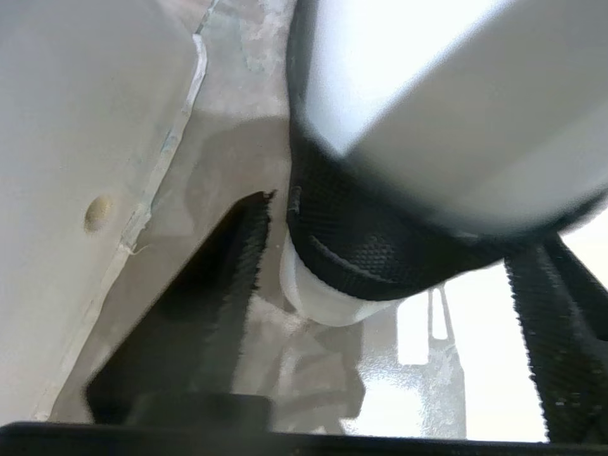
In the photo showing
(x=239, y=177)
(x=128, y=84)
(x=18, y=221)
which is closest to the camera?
(x=18, y=221)

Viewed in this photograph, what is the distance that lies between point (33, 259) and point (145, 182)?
0.078 meters

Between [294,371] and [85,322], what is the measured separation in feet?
0.346

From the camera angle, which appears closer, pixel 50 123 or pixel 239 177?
pixel 50 123

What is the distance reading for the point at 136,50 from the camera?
0.629 ft

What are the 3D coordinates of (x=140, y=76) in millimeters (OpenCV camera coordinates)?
(-77, -72, 200)

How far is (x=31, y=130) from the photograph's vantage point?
14.4 centimetres

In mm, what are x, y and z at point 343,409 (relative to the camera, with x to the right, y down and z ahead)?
(21, 93, 207)

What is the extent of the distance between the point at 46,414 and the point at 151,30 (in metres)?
0.185

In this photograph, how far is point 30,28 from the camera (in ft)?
0.433

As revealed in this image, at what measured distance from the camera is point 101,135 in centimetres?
18.2

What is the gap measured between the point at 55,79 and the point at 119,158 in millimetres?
55

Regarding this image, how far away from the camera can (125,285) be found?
0.221 m

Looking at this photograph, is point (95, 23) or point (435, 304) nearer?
point (95, 23)

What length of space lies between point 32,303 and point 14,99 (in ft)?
0.264

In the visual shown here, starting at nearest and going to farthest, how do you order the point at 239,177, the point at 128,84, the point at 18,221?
1. the point at 18,221
2. the point at 128,84
3. the point at 239,177

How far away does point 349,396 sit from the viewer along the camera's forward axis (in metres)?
0.209

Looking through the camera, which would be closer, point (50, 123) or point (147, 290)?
point (50, 123)

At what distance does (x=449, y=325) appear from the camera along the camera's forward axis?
0.222 m

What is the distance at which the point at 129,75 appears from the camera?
190 mm

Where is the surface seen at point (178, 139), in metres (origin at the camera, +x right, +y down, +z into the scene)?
(-0.072, -0.052, 0.246)

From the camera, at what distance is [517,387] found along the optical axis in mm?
212
